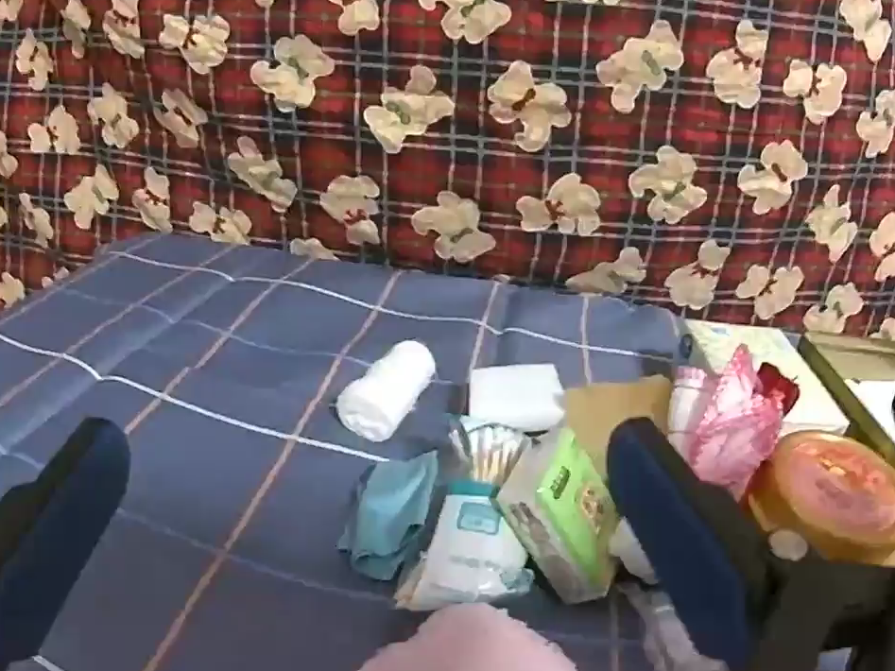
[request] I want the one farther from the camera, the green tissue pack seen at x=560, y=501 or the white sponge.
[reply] the white sponge
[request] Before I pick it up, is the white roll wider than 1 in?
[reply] yes
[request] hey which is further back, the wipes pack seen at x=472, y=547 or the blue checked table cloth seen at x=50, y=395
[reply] the blue checked table cloth
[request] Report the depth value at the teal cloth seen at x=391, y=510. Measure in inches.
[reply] 9.4 in
